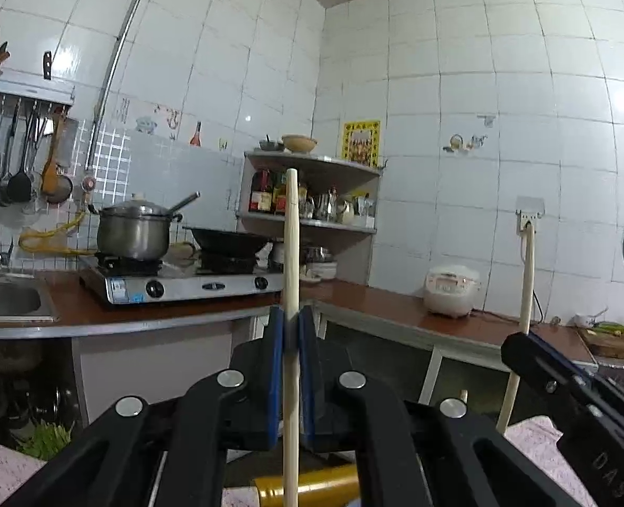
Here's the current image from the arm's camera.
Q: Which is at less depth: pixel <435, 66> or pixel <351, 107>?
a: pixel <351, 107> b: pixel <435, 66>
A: b
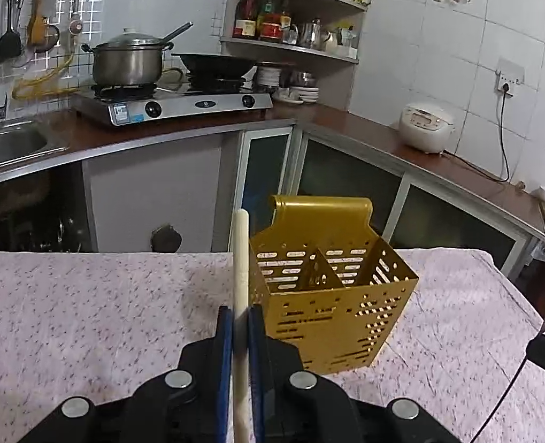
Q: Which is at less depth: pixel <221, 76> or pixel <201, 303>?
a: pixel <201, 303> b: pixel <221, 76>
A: a
